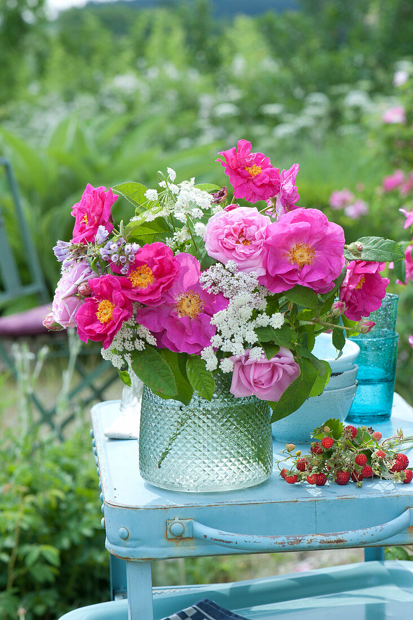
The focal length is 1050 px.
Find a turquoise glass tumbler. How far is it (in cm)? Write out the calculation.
Pixel: (375, 379)
Opposite edges: (368, 425), (383, 333)
Apparent size = sqrt((383 - 368)^2 + (425 - 333)^2) = 93 px
True size ≈ 12.3 cm
Depth = focal length * true size / apparent size = 1050 * 12.3 / 93 = 138.9 cm
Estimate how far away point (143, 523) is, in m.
1.117
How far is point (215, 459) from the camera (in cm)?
114.0
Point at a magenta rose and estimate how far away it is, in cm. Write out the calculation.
Pixel: (183, 311)
Opposite edges: (172, 350), (196, 258)
Apparent size = sqrt((196 - 172)^2 + (350 - 258)^2) = 95 px
True size ≈ 9.8 cm
Depth = focal length * true size / apparent size = 1050 * 9.8 / 95 = 108.3 cm
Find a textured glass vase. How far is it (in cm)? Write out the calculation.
Pixel: (205, 441)
Opposite edges: (139, 442), (271, 440)
Apparent size = sqrt((271 - 139)^2 + (442 - 440)^2) = 132 px
True size ≈ 14.4 cm
Depth = focal length * true size / apparent size = 1050 * 14.4 / 132 = 114.5 cm
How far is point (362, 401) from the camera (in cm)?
137.5
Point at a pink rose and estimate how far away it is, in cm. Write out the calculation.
Pixel: (302, 252)
Opposite edges: (264, 285), (337, 224)
Apparent size = sqrt((337 - 264)^2 + (285 - 224)^2) = 95 px
True size ≈ 9.7 cm
Depth = focal length * true size / apparent size = 1050 * 9.7 / 95 = 107.2 cm
